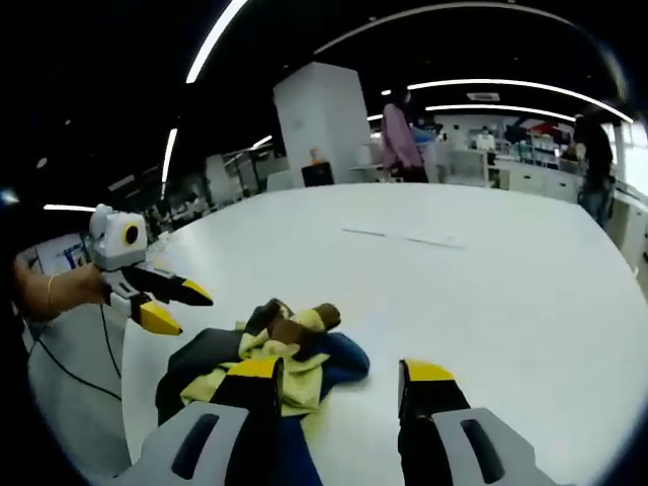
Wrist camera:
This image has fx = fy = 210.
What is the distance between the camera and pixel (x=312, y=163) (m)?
Roughly 2.819 m.

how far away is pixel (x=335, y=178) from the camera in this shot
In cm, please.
Roughly 276.5 cm.

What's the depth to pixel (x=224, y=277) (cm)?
Roughly 41.5 cm.

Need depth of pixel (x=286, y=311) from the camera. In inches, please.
Roughly 7.4 in.

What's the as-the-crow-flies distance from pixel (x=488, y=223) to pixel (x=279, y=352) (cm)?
Roughly 46.5 cm.

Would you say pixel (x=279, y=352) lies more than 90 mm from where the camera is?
Yep.

